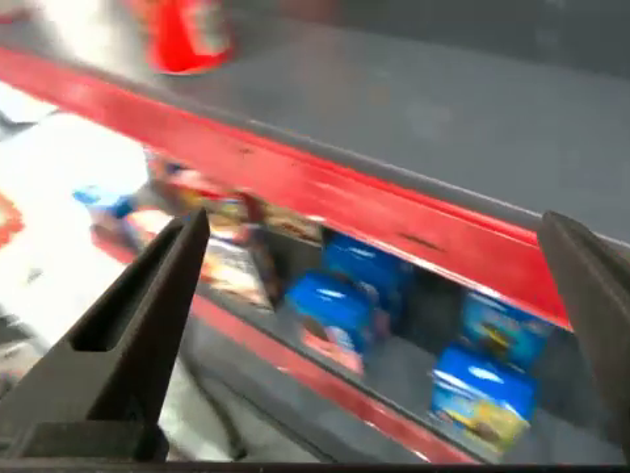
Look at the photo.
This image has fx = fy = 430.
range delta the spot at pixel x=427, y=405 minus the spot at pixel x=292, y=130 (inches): 10.5
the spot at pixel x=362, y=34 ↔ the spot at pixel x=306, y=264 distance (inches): 17.1
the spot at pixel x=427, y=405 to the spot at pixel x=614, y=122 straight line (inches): 16.7
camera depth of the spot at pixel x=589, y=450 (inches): 19.3
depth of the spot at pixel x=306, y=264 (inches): 28.7
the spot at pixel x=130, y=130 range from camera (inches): 14.7
